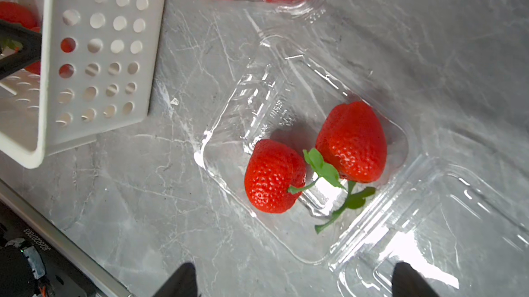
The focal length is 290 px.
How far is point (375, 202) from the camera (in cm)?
18.1
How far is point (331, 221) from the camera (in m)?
0.181
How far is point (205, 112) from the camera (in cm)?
22.2
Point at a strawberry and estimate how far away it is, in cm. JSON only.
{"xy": [276, 170], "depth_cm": 17.3}
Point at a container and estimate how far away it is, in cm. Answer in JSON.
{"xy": [500, 254], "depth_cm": 15.8}
